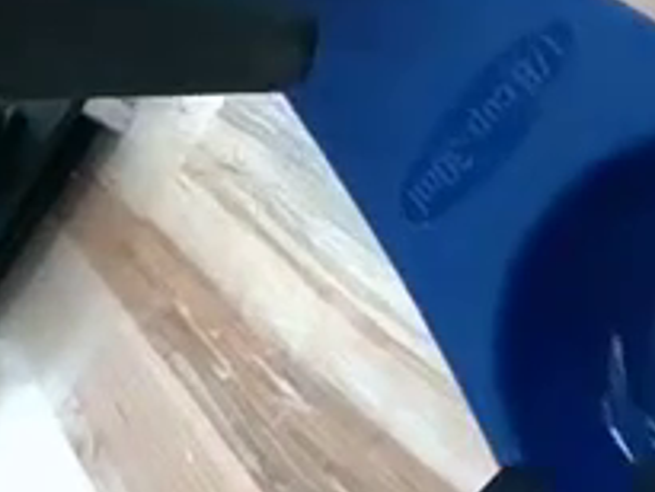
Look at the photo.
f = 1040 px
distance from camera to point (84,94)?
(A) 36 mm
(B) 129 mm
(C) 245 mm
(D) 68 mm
(B) 129 mm

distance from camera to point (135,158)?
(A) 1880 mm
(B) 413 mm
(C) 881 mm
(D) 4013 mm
(B) 413 mm

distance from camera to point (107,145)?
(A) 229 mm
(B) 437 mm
(B) 437 mm

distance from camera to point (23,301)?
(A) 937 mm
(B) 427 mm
(B) 427 mm

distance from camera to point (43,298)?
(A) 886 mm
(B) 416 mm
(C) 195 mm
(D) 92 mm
(B) 416 mm

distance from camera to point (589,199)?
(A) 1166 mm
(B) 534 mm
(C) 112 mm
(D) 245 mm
(C) 112 mm

